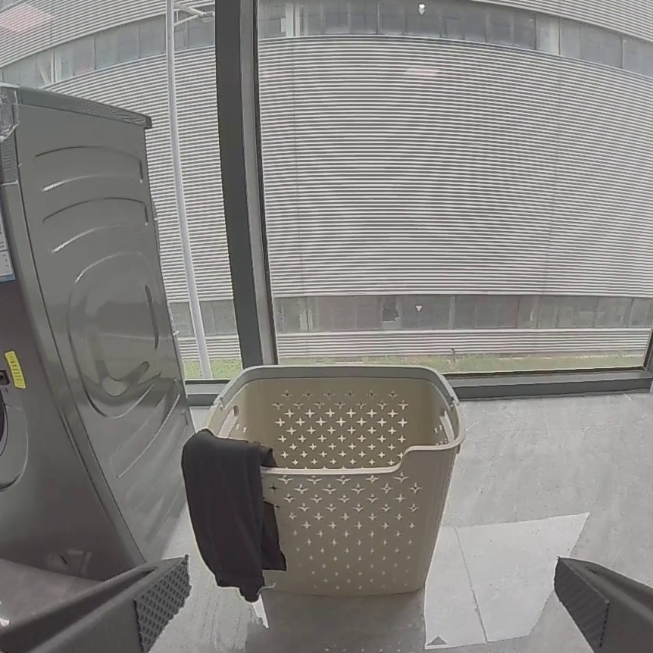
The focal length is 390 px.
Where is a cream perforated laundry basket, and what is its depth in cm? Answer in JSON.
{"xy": [363, 439], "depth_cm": 77.4}
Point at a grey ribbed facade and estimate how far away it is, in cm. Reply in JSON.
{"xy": [448, 173], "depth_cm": 106.7}
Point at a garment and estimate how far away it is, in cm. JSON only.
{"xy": [236, 532], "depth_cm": 48.8}
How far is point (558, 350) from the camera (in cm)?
133.2
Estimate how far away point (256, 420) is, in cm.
73.3
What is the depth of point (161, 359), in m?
0.743
